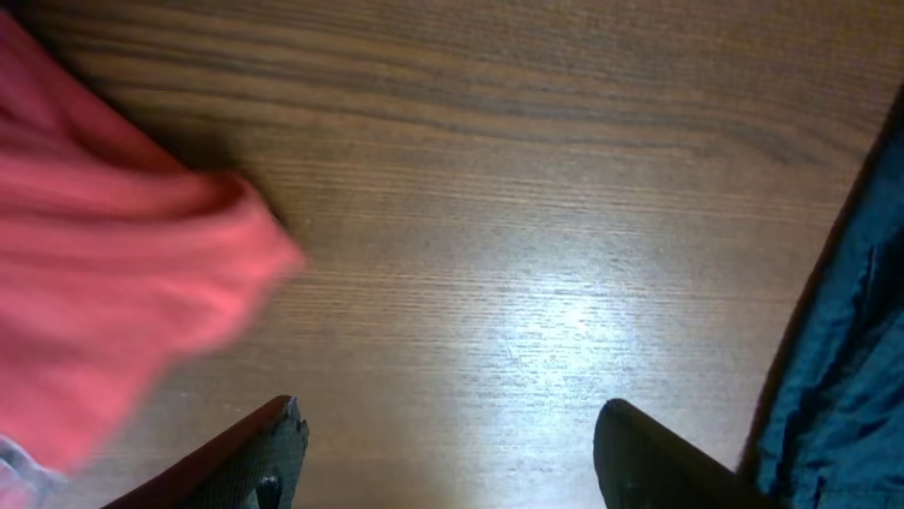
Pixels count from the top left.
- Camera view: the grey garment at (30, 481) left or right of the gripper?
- Left.
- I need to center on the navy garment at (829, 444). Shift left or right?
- Right.
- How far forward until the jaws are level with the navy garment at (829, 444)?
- Around 0.132 m.
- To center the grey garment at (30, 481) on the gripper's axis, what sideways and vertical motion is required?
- 0.201 m left, 0.119 m down.
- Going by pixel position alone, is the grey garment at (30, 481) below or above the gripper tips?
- Below.
